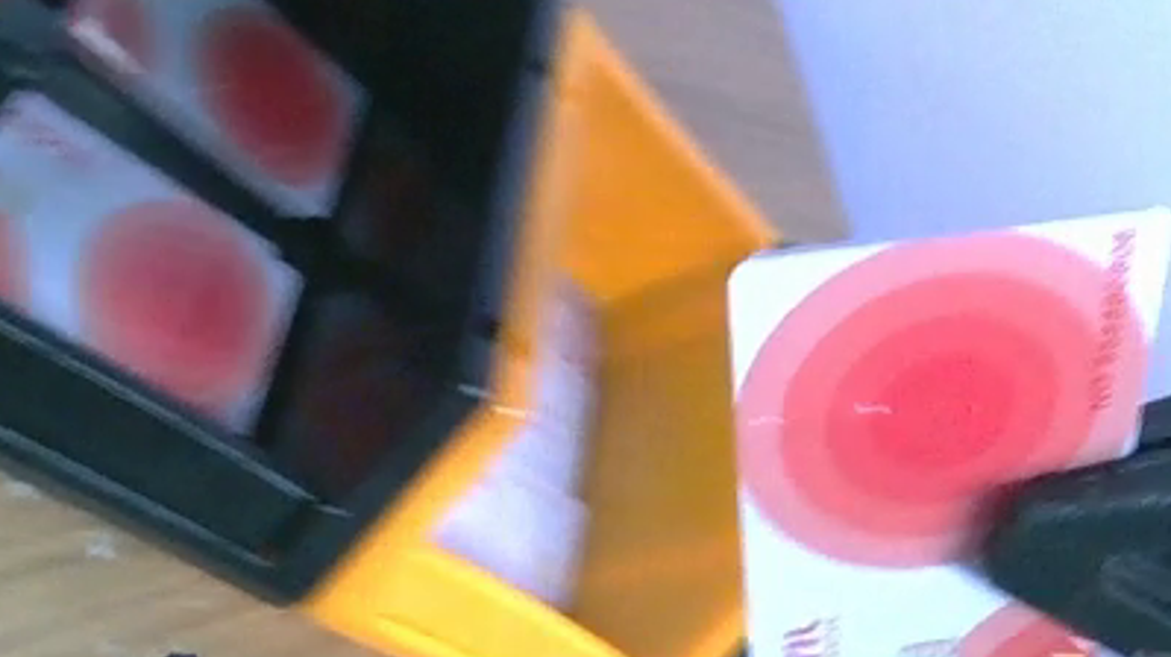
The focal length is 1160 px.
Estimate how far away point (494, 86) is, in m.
0.32
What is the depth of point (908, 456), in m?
0.15
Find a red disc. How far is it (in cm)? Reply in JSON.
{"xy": [177, 294], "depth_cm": 27.9}
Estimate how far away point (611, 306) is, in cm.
42.7
